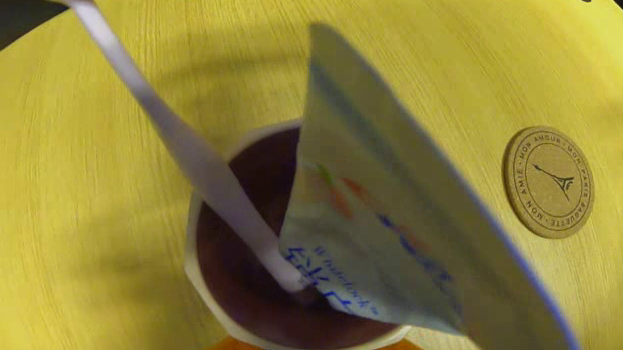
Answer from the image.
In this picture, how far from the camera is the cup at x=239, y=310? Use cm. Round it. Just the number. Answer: 9
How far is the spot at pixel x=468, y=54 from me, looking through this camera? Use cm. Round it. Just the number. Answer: 22
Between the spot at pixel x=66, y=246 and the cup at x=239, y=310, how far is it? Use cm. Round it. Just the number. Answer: 18
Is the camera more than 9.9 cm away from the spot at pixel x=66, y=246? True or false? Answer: True
